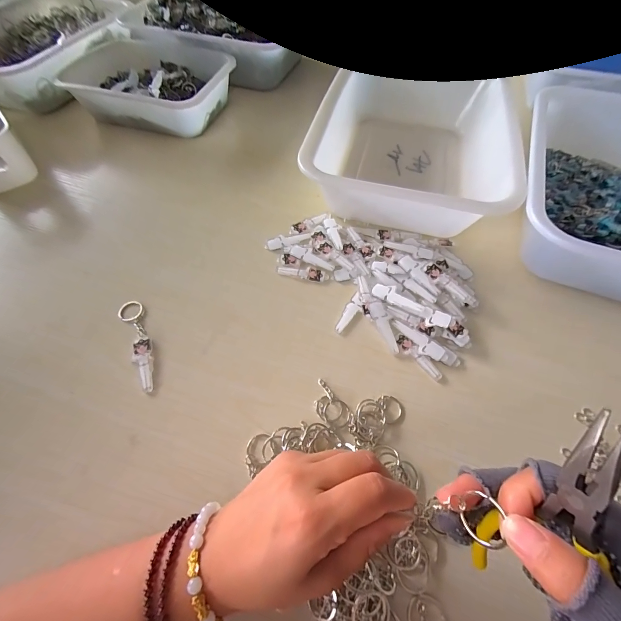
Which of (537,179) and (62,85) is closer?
(537,179)

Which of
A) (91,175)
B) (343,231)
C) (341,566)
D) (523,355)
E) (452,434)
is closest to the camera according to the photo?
(341,566)

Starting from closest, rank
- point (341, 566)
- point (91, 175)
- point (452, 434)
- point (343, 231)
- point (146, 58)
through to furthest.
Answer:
point (341, 566) → point (452, 434) → point (343, 231) → point (91, 175) → point (146, 58)

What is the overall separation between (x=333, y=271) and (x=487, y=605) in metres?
0.30

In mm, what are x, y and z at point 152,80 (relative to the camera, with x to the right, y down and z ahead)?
(-274, -397, 524)

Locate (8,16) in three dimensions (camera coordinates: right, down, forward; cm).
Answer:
(-63.3, -61.6, 63.4)

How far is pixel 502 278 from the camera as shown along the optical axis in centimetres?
35.0

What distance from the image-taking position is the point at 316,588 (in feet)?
0.51

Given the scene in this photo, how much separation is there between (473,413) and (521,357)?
0.08 m

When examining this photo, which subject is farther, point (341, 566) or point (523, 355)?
point (523, 355)

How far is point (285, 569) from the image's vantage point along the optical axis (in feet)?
0.47

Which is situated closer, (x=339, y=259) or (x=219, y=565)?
(x=219, y=565)

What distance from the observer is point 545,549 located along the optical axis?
12.7cm

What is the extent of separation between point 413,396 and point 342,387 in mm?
67

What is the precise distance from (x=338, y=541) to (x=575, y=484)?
108 mm

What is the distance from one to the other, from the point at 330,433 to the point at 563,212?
36.8 cm

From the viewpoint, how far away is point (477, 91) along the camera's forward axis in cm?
46.8

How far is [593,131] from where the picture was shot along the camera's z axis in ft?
1.74

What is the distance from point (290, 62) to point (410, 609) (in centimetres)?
81.2

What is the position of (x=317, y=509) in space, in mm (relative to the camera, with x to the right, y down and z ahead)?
(4, 96, 147)

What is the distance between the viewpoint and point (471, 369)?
297 mm

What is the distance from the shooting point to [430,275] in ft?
1.09

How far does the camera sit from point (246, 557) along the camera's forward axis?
15.8 cm
